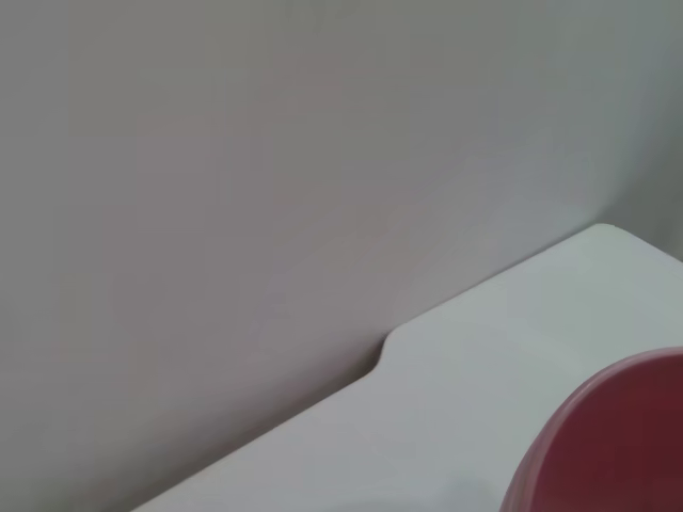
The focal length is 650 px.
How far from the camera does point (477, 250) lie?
56.5 centimetres

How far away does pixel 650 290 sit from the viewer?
0.659 metres

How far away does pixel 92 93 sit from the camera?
238 mm

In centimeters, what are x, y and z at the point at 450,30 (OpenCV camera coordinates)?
(6.6, -12.8, 36.7)

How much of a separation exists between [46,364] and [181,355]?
0.255 feet

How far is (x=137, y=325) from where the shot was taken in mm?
319

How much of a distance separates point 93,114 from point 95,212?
0.043 meters

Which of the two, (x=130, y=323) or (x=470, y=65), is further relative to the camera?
(x=470, y=65)

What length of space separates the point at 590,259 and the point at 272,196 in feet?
1.519

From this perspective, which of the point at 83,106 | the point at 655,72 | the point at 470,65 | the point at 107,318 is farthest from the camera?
the point at 655,72

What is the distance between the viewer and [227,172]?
30.5 cm

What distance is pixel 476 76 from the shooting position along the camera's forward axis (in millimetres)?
412

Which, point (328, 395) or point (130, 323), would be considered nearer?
point (130, 323)

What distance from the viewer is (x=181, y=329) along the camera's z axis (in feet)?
1.126

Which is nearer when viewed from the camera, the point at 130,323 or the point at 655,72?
the point at 130,323

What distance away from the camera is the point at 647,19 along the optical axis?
54.8 cm

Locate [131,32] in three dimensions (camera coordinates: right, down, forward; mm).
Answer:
(-73, -82, 236)

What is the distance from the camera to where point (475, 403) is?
1.569ft

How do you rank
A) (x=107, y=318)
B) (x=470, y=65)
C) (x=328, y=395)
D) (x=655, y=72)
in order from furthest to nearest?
(x=655, y=72) → (x=328, y=395) → (x=470, y=65) → (x=107, y=318)

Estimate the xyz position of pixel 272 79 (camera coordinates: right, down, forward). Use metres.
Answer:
(-0.028, -0.081, 0.294)

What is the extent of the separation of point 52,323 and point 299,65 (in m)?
0.158

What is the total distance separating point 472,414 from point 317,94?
0.266 metres

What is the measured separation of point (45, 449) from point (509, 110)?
36.3 cm
